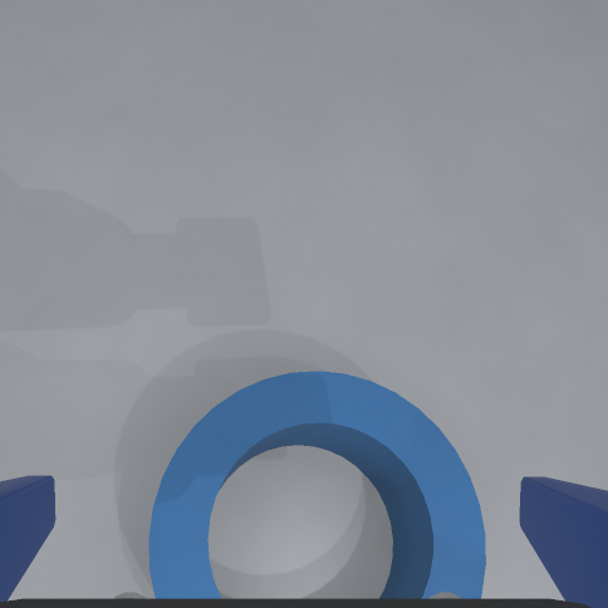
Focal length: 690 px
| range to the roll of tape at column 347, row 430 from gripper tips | 10cm |
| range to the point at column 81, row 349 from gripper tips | 17cm |
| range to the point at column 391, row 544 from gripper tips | 15cm |
